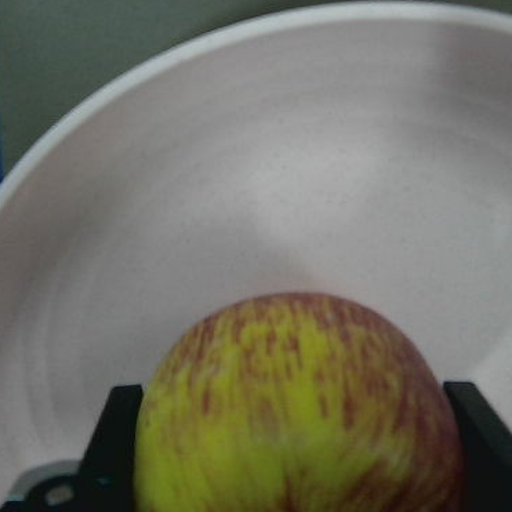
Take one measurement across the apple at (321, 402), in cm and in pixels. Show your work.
True size ≈ 6.4 cm
Edges: (142, 402), (447, 402)
Apparent size = 447 - 142 = 305 px
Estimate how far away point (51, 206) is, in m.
0.15
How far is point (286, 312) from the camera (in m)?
0.14
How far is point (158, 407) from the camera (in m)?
0.13
